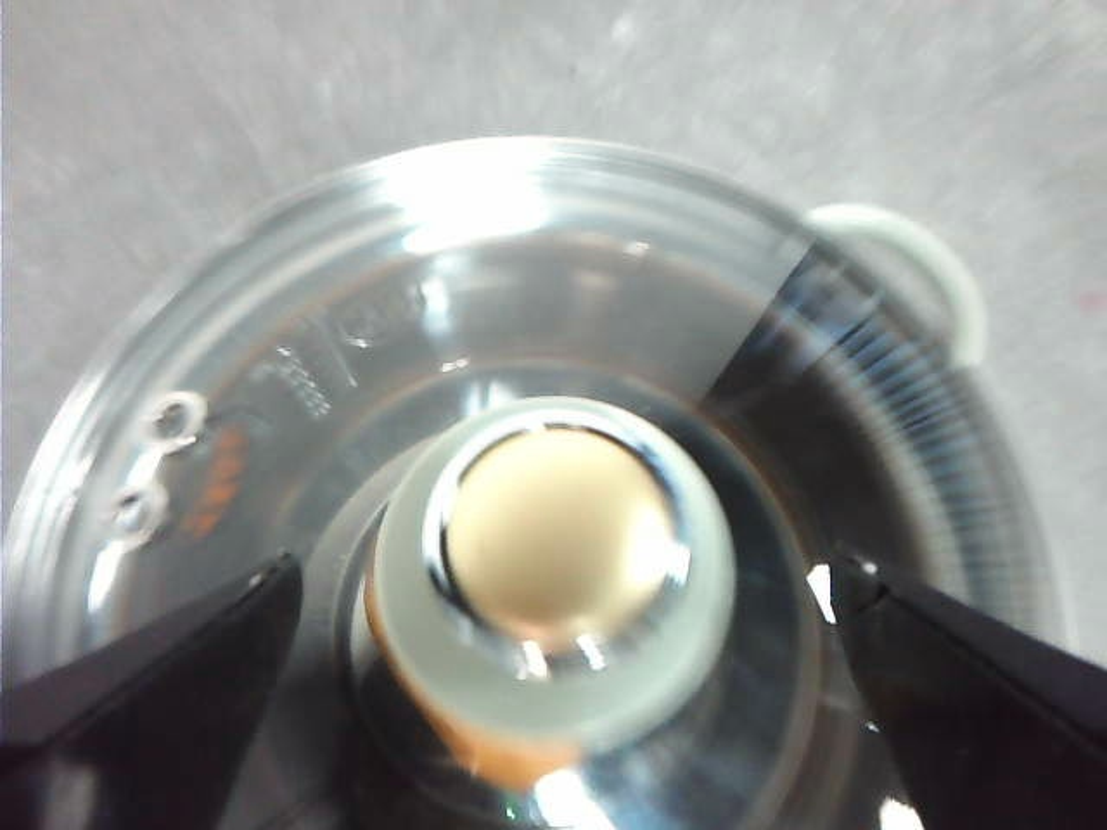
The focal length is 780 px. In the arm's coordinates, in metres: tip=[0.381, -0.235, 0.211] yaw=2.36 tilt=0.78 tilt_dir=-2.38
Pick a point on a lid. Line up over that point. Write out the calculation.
Lid: pixel (519, 260)
Going straight down, the gripper lands at: (565, 576)
Offset right in the image ≈ -0.012 m
Offset up in the image ≈ 0.107 m
Image right, in the arm's axes = (cos(yaw), sin(yaw)) = (cos(2.36), sin(2.36)) = (-0.710, 0.704)
Image up, in the arm's axes = (-sin(yaw), cos(yaw)) = (-0.704, -0.710)
Move = offset right × image right + offset up × image up = -0.012 × (-0.710, 0.704) + 0.107 × (-0.704, -0.710) = (-0.067, -0.084) m
Target = tip + move = (0.381, -0.235) + (-0.067, -0.084) = (0.314, -0.319) m
Distance to move = √((-0.067)² + (-0.084)²) = 0.107 m
Already lined up (within 0.02 m)? 0.107 ≥ 0.02, so no
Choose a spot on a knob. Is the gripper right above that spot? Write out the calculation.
Knob: pixel (554, 554)
Going straight down, the gripper lands at: (565, 576)
Offset right in the image ≈ -0.002 m
Offset up in the image ≈ 0.004 m
Image right, in the arm's axes = (cos(yaw), sin(yaw)) = (cos(2.36), sin(2.36)) = (-0.710, 0.704)
Image up, in the arm's axes = (-sin(yaw), cos(yaw)) = (-0.704, -0.710)
Move = offset right × image right + offset up × image up = -0.002 × (-0.710, 0.704) + 0.004 × (-0.704, -0.710) = (-0.001, -0.004) m
Target = tip + move = (0.381, -0.235) + (-0.001, -0.004) = (0.380, -0.239) m
Distance to move = √((-0.001)² + (-0.004)²) = 0.004 m
Lined up (within 0.02 m)? 0.004 < 0.02, so yes
